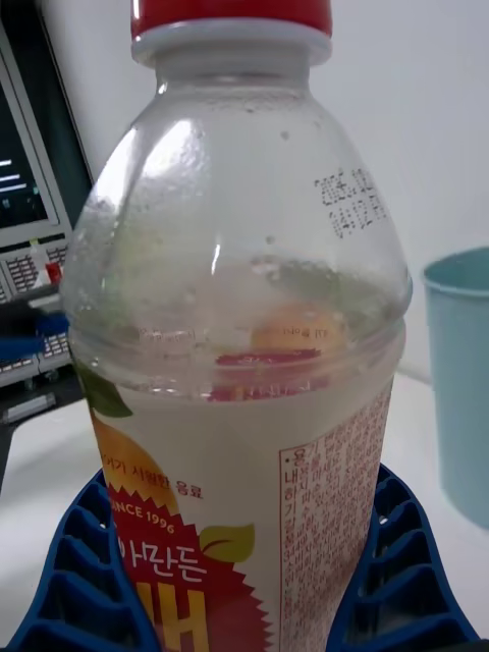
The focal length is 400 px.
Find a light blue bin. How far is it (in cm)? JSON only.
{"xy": [457, 295], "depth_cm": 28.6}
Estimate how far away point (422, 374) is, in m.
0.60
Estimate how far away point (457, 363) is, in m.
0.31
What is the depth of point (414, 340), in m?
0.60
